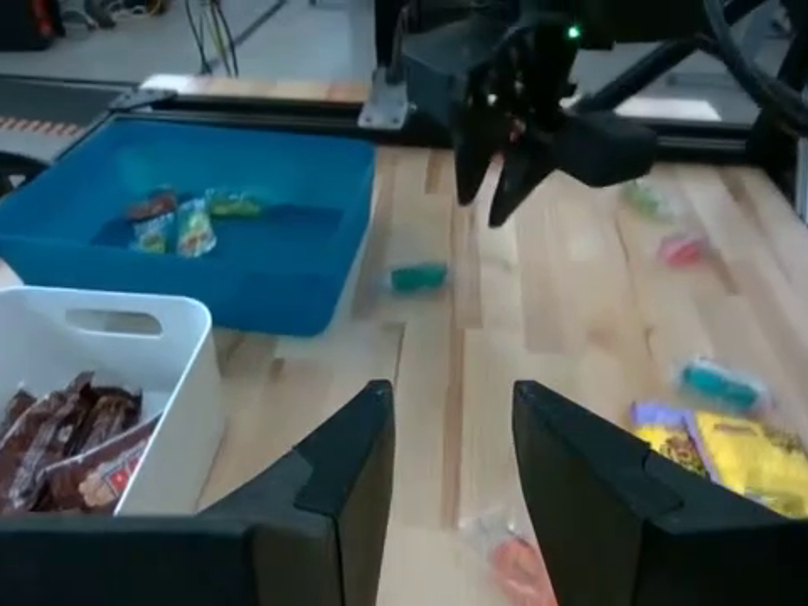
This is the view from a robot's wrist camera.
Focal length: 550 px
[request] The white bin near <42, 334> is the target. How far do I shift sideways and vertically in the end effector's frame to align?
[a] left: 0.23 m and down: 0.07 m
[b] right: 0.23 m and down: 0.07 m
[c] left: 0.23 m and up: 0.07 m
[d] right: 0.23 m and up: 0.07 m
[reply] a
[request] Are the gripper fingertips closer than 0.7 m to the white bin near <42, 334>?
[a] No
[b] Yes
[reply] b
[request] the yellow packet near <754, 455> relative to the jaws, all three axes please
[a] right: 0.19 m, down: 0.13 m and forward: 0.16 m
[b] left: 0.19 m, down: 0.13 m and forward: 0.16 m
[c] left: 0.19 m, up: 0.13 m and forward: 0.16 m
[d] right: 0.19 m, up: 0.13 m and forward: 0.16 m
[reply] a
